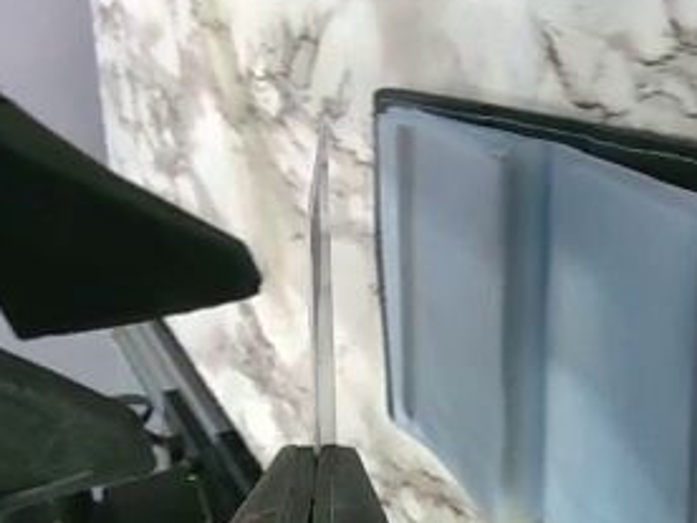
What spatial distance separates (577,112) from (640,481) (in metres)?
0.078

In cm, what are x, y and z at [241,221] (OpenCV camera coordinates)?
(-4.8, -1.8, 45.2)

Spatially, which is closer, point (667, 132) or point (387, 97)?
point (667, 132)

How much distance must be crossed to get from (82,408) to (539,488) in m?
0.114

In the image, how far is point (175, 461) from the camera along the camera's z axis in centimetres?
61.8

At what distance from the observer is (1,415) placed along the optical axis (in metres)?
0.182

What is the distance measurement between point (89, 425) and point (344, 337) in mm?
185

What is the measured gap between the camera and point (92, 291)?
0.252 meters

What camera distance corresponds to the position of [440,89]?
0.265 m

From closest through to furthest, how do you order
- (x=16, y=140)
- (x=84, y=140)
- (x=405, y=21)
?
(x=16, y=140), (x=405, y=21), (x=84, y=140)

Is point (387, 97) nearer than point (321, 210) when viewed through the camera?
Yes

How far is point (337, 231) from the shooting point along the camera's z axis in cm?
34.8

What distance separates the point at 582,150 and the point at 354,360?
16.4 centimetres

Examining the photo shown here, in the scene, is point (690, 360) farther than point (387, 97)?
No

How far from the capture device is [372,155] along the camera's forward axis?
31.1 centimetres

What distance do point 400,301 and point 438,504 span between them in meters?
0.072

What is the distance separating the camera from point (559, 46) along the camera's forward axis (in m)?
0.215

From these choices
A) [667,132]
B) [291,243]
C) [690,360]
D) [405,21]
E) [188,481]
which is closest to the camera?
[690,360]

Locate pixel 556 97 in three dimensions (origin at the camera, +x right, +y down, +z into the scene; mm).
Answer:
(46, -36, 219)

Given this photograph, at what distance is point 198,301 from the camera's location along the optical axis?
9.71 inches

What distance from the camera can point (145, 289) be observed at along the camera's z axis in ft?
0.815

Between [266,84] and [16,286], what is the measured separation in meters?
0.160

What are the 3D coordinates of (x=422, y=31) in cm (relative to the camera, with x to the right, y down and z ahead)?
(2.0, -6.1, 26.8)
